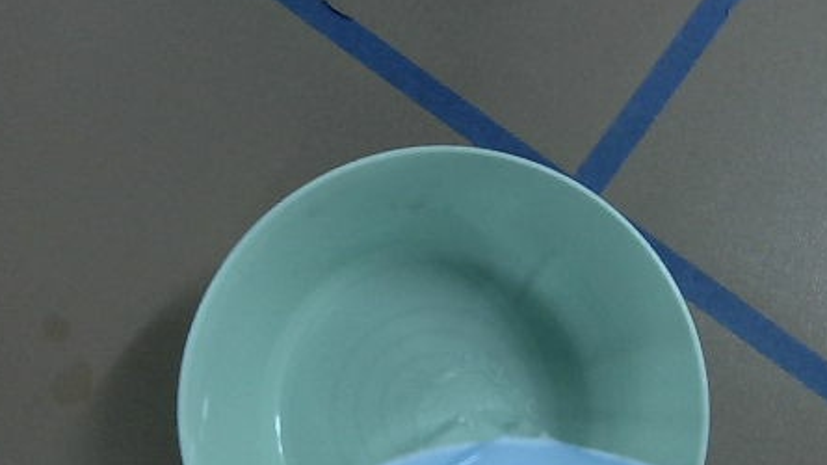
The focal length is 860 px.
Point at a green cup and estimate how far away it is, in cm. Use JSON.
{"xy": [435, 296], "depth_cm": 24.0}
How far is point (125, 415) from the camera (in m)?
0.232
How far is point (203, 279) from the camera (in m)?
0.242
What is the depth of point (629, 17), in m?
0.272
